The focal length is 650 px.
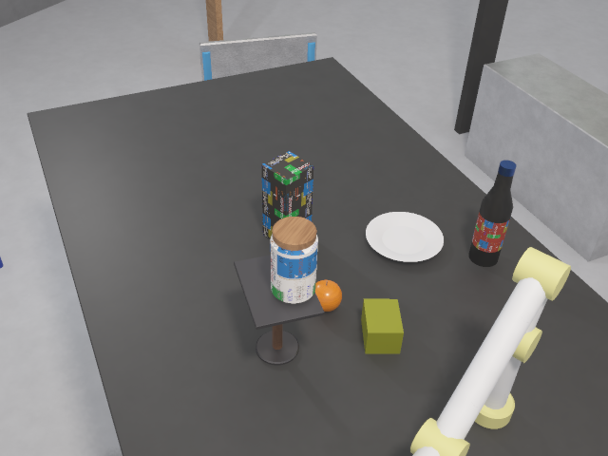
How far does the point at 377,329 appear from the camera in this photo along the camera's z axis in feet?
3.69

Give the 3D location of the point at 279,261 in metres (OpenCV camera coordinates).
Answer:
(-0.036, 0.050, 0.972)

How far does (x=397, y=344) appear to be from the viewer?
113.6cm

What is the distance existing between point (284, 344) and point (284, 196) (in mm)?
290

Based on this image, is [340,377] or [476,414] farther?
[340,377]

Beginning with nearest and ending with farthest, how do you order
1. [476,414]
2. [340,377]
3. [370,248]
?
[476,414] → [340,377] → [370,248]

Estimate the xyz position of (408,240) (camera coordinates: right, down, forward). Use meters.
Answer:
(0.222, 0.027, 1.385)

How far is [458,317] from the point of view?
122.3 centimetres

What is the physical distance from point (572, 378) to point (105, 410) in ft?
4.93

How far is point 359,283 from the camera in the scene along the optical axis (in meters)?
1.29

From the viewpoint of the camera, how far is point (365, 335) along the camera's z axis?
3.777ft

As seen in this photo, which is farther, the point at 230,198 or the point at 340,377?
the point at 230,198

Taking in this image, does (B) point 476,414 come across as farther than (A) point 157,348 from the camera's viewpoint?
No

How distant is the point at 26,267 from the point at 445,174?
1789mm

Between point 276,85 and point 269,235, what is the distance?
27.47 inches

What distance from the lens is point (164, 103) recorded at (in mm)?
1821

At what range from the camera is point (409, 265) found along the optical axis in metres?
1.33

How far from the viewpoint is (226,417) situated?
1.04 metres

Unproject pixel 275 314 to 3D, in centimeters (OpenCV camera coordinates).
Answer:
(-4.3, 13.4, 100.7)

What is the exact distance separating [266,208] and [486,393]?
632mm

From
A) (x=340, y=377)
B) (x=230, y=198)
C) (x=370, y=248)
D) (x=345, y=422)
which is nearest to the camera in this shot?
(x=345, y=422)

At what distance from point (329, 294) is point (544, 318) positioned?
0.41m

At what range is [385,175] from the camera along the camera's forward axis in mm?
1577
